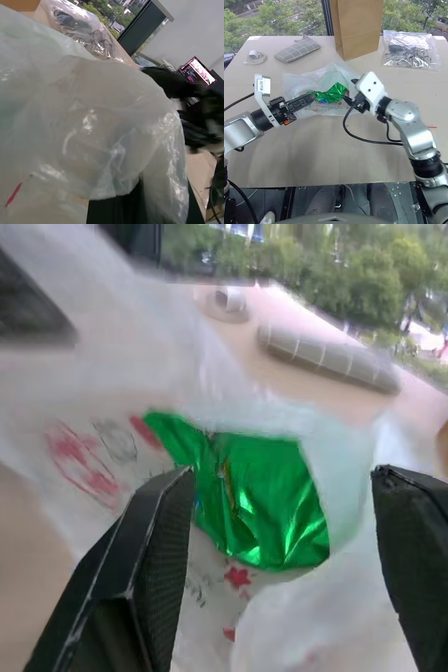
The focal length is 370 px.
For this image, is the camera closer to pixel <149, 552> or not, when compared with pixel <392, 391>?

Yes

Which is closer to the camera if you compare pixel <276, 347> and pixel <151, 557>?

Pixel <151, 557>

Compute the depth of pixel <175, 582> in camera coordinates. Answer in cm. Round it.

8 cm

I'd like the distance from the camera to pixel <410, 496>. Answer in cm. Round it.

7 cm

